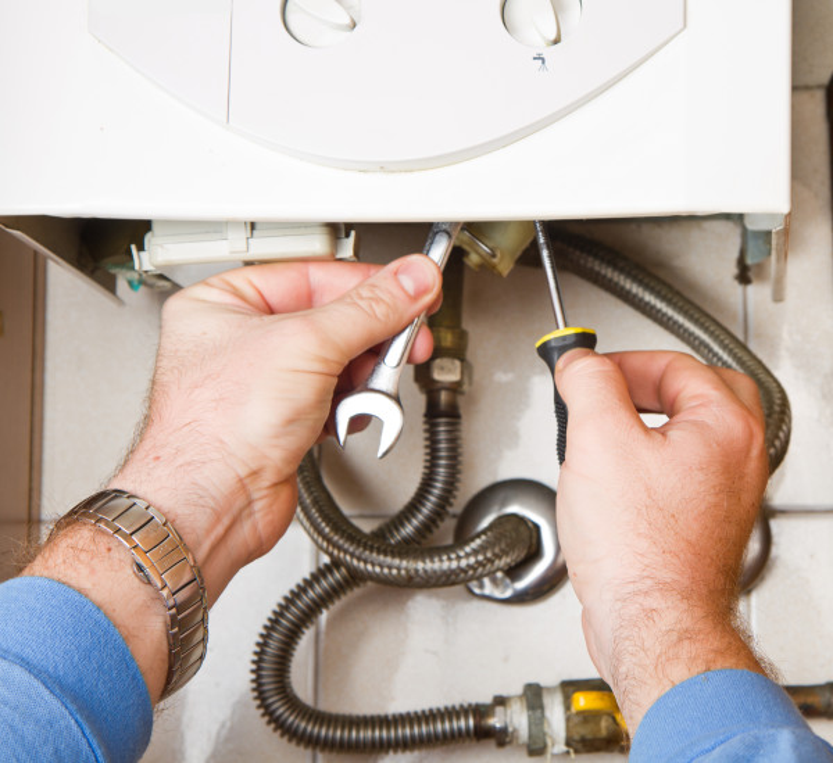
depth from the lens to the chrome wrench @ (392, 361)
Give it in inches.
25.4 in
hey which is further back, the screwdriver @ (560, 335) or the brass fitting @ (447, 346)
the brass fitting
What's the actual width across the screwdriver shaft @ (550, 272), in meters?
0.006 m
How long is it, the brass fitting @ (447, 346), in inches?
3.9 in
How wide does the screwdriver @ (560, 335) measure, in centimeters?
2.6 cm
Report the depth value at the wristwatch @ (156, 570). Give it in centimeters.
59.1 cm
